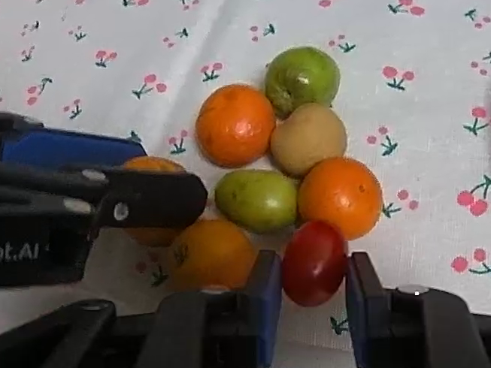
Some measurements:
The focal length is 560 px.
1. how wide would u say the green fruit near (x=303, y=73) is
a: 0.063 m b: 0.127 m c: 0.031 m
c
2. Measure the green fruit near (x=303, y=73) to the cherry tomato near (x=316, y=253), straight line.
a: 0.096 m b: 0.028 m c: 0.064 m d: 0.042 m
a
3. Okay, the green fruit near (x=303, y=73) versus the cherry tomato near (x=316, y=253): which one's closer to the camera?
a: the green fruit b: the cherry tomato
b
